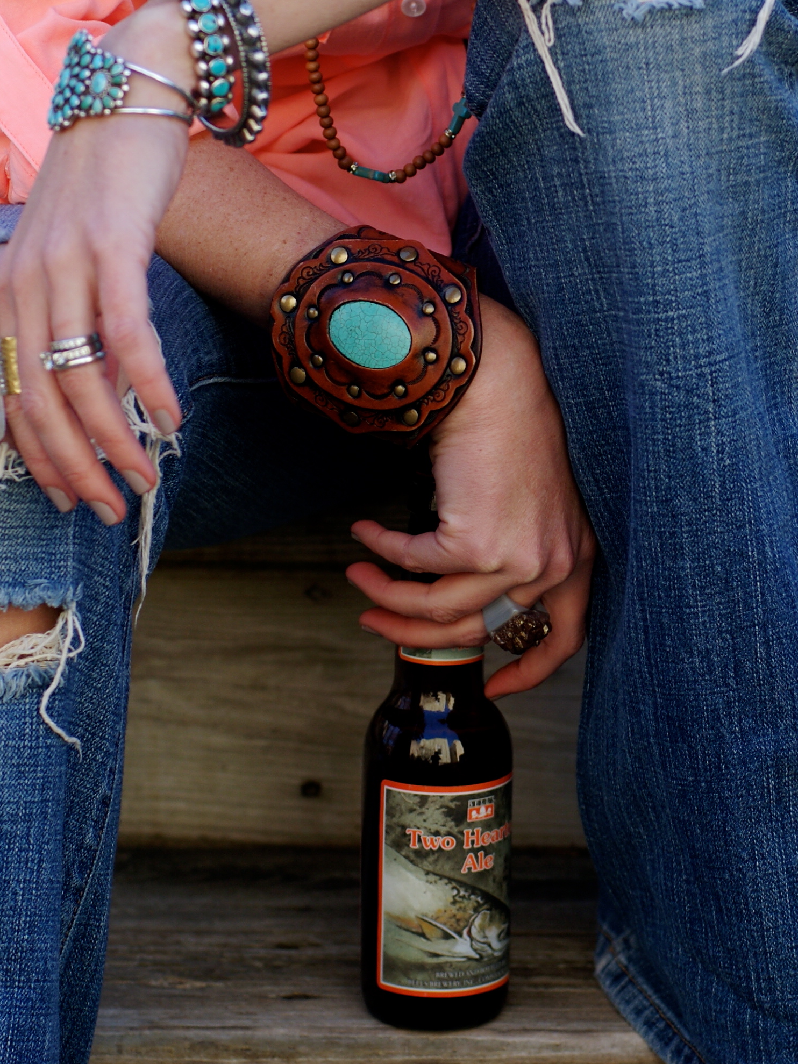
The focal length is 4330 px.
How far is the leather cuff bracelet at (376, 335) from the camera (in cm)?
177.5
